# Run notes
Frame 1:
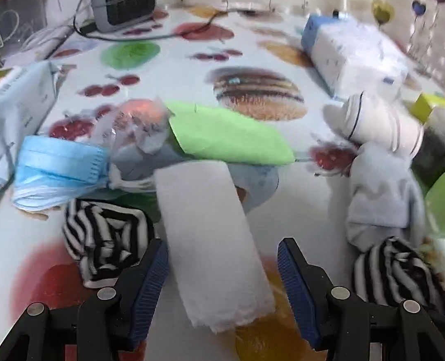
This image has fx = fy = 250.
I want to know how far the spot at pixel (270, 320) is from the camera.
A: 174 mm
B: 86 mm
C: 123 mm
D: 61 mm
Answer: C
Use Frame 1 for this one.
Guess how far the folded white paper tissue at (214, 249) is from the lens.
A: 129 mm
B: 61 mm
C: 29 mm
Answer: A
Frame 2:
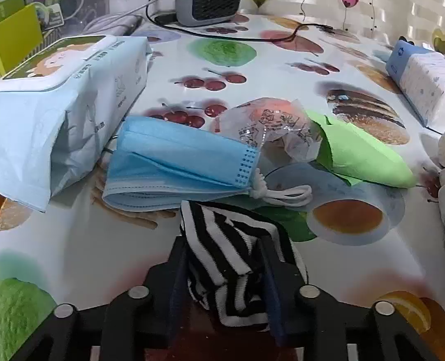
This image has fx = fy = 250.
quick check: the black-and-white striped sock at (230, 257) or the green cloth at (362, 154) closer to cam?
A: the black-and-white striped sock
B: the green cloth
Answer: A
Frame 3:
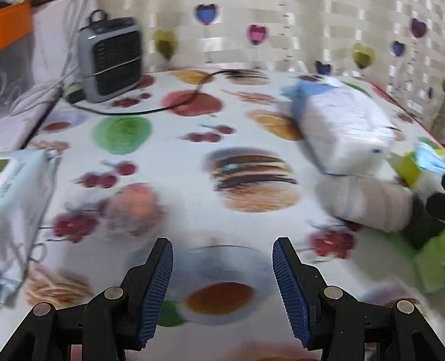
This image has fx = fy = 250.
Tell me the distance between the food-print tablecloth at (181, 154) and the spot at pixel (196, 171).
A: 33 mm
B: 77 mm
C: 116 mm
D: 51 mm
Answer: A
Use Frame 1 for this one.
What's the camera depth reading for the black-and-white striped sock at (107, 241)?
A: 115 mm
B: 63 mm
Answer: A
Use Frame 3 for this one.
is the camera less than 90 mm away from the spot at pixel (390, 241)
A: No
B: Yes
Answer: A
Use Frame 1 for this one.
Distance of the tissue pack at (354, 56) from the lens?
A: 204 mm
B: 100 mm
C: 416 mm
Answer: A
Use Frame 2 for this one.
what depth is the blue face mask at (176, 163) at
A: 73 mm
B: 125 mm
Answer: B
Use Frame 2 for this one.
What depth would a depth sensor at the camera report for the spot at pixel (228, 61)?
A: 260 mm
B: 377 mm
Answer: A
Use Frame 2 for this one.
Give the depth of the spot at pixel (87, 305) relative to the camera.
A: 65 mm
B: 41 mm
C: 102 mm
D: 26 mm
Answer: C
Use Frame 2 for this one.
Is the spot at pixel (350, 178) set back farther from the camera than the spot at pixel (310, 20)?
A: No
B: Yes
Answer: A
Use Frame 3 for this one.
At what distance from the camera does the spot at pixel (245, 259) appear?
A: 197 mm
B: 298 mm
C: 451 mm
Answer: A
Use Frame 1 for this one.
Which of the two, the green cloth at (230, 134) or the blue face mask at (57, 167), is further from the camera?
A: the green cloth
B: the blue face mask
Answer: A
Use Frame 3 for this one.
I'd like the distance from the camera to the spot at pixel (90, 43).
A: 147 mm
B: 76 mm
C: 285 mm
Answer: C
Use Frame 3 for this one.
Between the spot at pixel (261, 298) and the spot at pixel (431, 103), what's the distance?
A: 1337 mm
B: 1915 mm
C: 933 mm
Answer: C
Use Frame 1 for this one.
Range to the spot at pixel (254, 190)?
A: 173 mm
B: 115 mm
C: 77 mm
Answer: A
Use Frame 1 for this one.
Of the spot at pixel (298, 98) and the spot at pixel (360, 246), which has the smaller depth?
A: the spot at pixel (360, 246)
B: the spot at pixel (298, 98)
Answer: A
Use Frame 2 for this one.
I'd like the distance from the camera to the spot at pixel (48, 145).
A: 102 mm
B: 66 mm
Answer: A
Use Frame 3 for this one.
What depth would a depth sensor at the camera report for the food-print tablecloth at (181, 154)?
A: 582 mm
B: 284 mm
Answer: B
